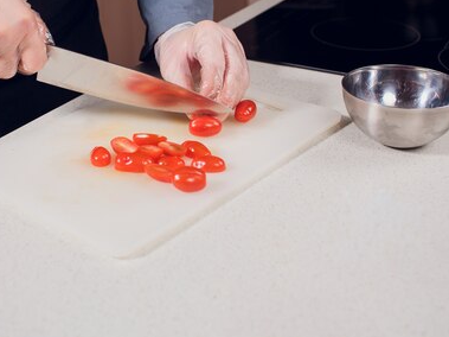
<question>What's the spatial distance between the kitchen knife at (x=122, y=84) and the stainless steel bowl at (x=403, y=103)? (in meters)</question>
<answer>0.31</answer>
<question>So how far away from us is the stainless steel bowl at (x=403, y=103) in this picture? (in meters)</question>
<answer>1.37</answer>
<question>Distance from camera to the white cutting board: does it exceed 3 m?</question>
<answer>no</answer>
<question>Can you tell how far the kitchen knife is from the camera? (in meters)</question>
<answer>1.36</answer>
